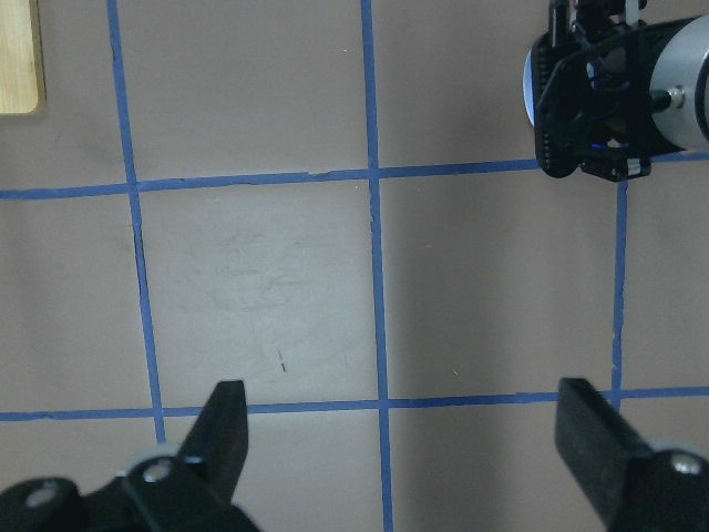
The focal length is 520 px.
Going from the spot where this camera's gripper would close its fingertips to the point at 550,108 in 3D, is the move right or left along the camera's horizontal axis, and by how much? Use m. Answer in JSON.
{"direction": "right", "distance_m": 0.101}

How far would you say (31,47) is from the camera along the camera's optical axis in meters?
0.481

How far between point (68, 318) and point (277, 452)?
256 mm

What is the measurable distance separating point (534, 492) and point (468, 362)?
6.34 inches

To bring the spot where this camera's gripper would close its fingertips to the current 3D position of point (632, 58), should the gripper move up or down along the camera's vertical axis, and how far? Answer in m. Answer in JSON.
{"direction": "up", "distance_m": 0.160}

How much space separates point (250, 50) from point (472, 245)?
0.279m

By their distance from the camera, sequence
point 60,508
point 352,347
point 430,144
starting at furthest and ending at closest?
point 352,347 → point 430,144 → point 60,508

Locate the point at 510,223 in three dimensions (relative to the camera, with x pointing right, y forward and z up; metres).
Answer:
(0.142, 0.502, 0.040)

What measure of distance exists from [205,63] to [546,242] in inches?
14.44

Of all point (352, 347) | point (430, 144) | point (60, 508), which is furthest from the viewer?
point (352, 347)

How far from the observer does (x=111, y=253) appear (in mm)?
517

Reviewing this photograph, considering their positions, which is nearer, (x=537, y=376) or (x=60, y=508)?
(x=60, y=508)

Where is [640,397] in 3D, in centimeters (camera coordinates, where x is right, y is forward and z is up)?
(28.3, 52.7, -13.6)

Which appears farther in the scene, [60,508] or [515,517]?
[515,517]

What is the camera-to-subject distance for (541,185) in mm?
496

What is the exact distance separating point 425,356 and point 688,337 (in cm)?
26.2

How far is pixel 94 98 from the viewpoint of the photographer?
493mm

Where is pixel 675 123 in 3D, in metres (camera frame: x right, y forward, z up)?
(0.167, 0.277, 0.075)

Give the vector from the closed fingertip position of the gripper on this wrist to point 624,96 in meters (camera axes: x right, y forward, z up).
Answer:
(0.143, 0.148, 0.138)

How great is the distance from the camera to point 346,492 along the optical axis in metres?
0.552

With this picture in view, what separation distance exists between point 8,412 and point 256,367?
27.2cm

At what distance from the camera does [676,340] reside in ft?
1.696

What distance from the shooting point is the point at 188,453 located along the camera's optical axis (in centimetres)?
10.9

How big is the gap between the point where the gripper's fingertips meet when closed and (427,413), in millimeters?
397

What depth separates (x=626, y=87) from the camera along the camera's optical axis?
1.001 ft

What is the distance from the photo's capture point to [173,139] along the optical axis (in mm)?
497

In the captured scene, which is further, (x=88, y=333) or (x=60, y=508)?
(x=88, y=333)
